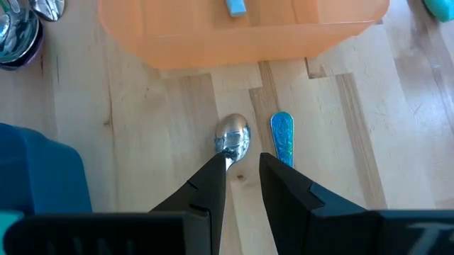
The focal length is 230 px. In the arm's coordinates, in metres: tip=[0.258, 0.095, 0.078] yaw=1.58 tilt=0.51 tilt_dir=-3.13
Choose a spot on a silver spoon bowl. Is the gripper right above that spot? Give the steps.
Silver spoon bowl: pixel (233, 136)
Spot straight below the gripper: (239, 163)
Gap right in the image: about -0.006 m
Gap up in the image: about 0.023 m
Image right, in the arm's axes = (cos(yaw), sin(yaw)) = (cos(1.58), sin(1.58)) = (-0.009, 1.000)
Image up, in the arm's axes = (-sin(yaw), cos(yaw)) = (-1.000, -0.009)
Move = gap right * image right + gap up * image up = -0.006 * (-0.009, 1.000) + 0.023 * (-1.000, -0.009) = (-0.023, -0.006) m
Target = tip + move = (0.258, 0.095) + (-0.023, -0.006) = (0.235, 0.089) m
Distance to move = sqrt((-0.023)^2 + (-0.006)^2) = 0.024 m
Lined up (within 0.02 m)? 0.024 >= 0.02, so no
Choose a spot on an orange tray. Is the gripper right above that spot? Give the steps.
Orange tray: pixel (177, 42)
Spot straight below the gripper: (239, 163)
Gap right in the image: about -0.042 m
Gap up in the image: about 0.075 m
Image right, in the arm's axes = (cos(yaw), sin(yaw)) = (cos(1.58), sin(1.58)) = (-0.009, 1.000)
Image up, in the arm's axes = (-sin(yaw), cos(yaw)) = (-1.000, -0.009)
Move = gap right * image right + gap up * image up = -0.042 * (-0.009, 1.000) + 0.075 * (-1.000, -0.009) = (-0.075, -0.043) m
Target = tip + move = (0.258, 0.095) + (-0.075, -0.043) = (0.183, 0.052) m
Distance to move = sqrt((-0.075)^2 + (-0.043)^2) = 0.086 m
Lined up (within 0.02 m)? 0.086 >= 0.02, so no
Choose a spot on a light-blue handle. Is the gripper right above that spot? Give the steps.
Light-blue handle: pixel (281, 138)
Spot straight below the gripper: (239, 163)
Gap right in the image: about 0.036 m
Gap up in the image: about 0.022 m
Image right, in the arm's axes = (cos(yaw), sin(yaw)) = (cos(1.58), sin(1.58)) = (-0.009, 1.000)
Image up, in the arm's axes = (-sin(yaw), cos(yaw)) = (-1.000, -0.009)
Move = gap right * image right + gap up * image up = 0.036 * (-0.009, 1.000) + 0.022 * (-1.000, -0.009) = (-0.022, 0.036) m
Target = tip + move = (0.258, 0.095) + (-0.022, 0.036) = (0.236, 0.131) m
Distance to move = sqrt((-0.022)^2 + 0.036^2) = 0.042 m
Lined up (within 0.02 m)? 0.042 >= 0.02, so no
